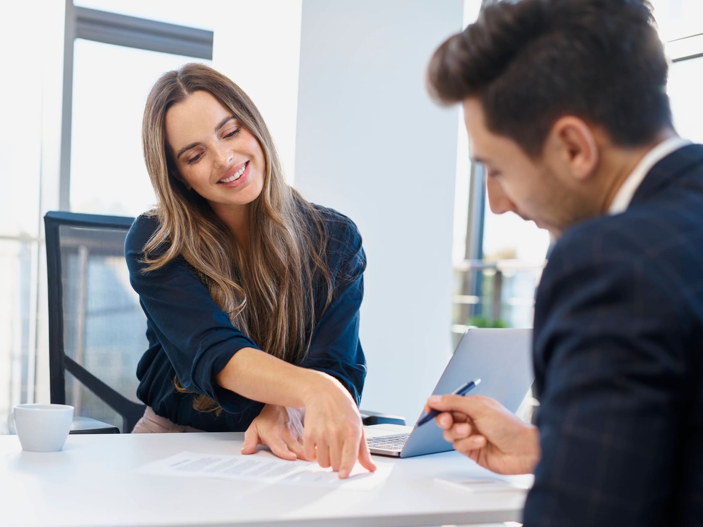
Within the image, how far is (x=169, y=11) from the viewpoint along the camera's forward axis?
11.3ft

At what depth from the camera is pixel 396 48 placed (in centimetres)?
296

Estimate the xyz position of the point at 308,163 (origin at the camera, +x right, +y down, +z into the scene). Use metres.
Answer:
(-0.16, -0.37, 2.79)

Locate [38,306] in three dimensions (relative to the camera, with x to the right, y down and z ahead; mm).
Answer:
(-1356, 185, 3206)

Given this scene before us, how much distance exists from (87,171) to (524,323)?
8.21ft

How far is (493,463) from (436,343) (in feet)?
6.39

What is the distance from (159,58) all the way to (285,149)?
3.34 ft

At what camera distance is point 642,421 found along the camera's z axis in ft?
1.82

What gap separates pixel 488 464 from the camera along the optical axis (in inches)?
45.2

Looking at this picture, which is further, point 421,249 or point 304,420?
point 421,249

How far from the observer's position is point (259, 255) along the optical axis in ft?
5.61

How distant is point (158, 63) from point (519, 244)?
220 cm

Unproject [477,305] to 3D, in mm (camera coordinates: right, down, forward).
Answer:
(776, 260, 4602)

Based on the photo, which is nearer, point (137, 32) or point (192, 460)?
point (192, 460)

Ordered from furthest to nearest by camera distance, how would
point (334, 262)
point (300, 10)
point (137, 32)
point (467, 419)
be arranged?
point (137, 32), point (300, 10), point (334, 262), point (467, 419)

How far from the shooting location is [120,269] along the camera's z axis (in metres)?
2.04

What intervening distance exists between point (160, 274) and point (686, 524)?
1.18 metres

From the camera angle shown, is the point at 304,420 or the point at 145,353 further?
the point at 145,353

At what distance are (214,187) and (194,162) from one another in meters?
0.07

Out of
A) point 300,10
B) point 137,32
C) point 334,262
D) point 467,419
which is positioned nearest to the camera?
point 467,419

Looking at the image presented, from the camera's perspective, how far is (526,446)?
3.65 feet

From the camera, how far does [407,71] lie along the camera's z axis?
298cm

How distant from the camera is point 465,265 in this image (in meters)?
4.58
